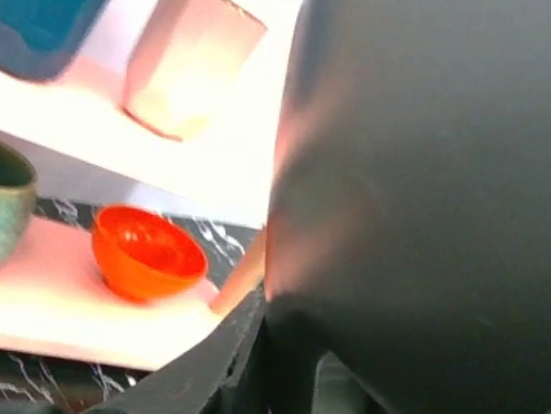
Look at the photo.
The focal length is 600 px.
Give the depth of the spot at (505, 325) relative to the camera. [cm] 5.7cm
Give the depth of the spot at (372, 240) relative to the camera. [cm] 7.1cm
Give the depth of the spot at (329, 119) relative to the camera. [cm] 7.5cm
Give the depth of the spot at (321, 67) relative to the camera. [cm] 7.6cm
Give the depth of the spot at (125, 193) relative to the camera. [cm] 78.3cm
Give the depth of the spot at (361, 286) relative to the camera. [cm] 7.4cm
